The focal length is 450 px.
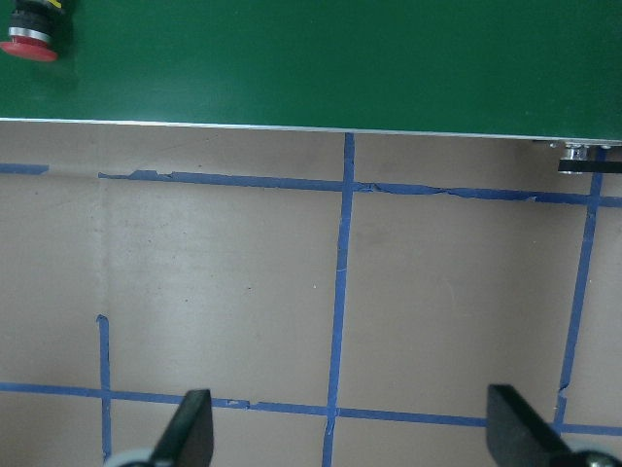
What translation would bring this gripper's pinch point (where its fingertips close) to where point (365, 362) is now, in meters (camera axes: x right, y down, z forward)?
(0.043, 0.077, 0.311)

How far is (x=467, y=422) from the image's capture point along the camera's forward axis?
1.563ft

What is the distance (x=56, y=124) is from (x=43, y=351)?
0.242m

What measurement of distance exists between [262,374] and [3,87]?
1.165 ft

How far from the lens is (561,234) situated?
1.449 ft

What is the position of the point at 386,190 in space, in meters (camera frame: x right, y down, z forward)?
(0.071, -0.042, 0.441)

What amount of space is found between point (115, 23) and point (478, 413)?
500 mm

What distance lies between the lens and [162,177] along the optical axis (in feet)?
1.479

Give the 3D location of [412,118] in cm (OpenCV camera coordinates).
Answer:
(7.9, -9.1, 35.9)

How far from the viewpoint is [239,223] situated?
45.4cm

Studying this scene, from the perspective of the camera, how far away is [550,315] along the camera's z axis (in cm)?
45.5

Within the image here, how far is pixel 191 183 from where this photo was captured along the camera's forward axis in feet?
1.478

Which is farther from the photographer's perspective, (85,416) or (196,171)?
(85,416)

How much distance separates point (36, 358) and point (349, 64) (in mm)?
444

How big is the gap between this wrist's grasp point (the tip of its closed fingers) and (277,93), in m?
0.266

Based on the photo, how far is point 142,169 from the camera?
451 millimetres

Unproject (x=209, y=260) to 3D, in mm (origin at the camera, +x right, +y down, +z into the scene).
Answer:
(-106, 27, 462)

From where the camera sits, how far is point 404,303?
46.0 cm

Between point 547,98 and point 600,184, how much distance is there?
0.135 metres

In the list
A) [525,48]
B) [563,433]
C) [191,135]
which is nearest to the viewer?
[525,48]

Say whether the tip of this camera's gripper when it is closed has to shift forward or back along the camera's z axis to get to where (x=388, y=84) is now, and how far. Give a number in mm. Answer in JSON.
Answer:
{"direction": "forward", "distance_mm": 196}

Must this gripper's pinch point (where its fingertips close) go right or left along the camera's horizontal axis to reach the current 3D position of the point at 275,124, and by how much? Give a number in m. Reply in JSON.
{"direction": "left", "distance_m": 0.042}

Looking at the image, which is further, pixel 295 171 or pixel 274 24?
pixel 295 171

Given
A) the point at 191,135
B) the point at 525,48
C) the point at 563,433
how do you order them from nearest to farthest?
the point at 525,48
the point at 191,135
the point at 563,433

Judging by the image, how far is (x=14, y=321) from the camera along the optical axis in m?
0.482

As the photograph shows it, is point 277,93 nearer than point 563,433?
Yes

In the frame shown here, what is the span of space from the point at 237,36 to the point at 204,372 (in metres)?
0.332
